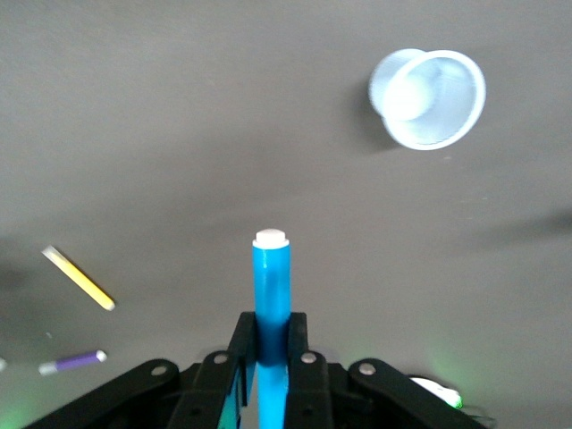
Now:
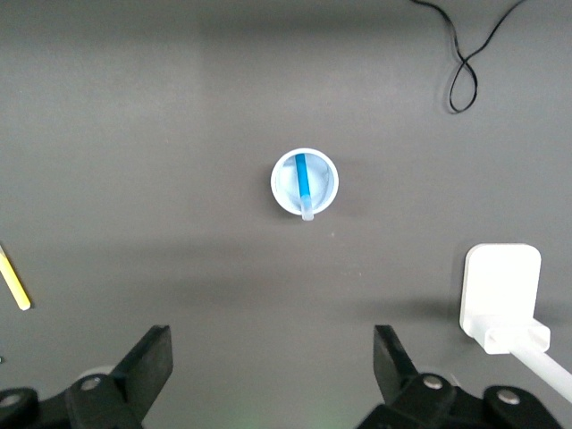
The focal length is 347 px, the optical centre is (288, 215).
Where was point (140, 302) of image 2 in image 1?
[228, 278]
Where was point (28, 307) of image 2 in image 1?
[111, 305]
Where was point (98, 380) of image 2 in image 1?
on the gripper
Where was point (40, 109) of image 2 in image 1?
[36, 80]
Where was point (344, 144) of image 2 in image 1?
[460, 27]
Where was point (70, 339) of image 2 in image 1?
[164, 325]
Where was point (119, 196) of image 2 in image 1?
[171, 168]
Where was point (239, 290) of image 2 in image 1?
[338, 245]
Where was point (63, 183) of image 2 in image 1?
[99, 169]
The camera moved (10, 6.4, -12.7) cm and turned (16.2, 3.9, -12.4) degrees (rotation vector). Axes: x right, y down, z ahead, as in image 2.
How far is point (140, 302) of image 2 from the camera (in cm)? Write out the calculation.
Match in image 1: (228, 278)
Lens distortion: small
Corrected for the turn = (228, 278) rotated by (-16.2, -3.9, 12.4) degrees = (172, 370)
Disparity in y = 370 − 302 = 68 px
Pixels from centre = 370 − 215 = 155 px
Depth = (focal length × move down − pixels from centre × move ahead) ÷ disparity = (347 × 6.4 − 155 × (-12.7)) ÷ 68 = (2220.8 − (-1968.5)) ÷ 68 = 4189.3 ÷ 68 = 61.6 cm
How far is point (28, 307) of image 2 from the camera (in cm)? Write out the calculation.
Match in image 1: (111, 305)
Lens distortion: small
Corrected for the turn = (111, 305) rotated by (-16.2, -3.9, 12.4) degrees = (29, 375)
Disparity in y = 375 − 307 = 68 px
Pixels from centre = 375 − 215 = 160 px
Depth = (focal length × move down − pixels from centre × move ahead) ÷ disparity = (347 × 6.4 − 160 × (-12.7)) ÷ 68 = (2220.8 − (-2032)) ÷ 68 = 4252.8 ÷ 68 = 62.5 cm
